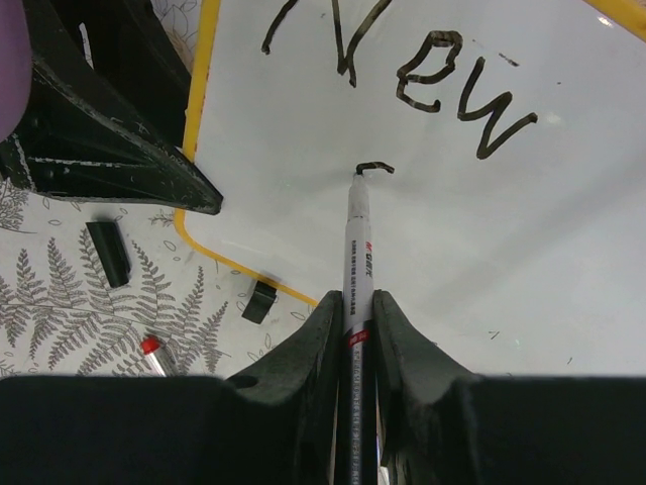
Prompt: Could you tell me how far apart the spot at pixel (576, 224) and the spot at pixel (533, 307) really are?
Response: about 6.1 cm

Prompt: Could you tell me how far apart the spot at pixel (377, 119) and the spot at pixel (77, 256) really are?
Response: about 21.5 cm

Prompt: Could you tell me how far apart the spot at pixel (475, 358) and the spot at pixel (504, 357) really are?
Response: about 1.8 cm

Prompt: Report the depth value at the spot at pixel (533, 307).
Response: about 21.2 cm

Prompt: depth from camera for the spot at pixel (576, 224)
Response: about 16.6 cm

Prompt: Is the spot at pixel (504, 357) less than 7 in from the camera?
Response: no

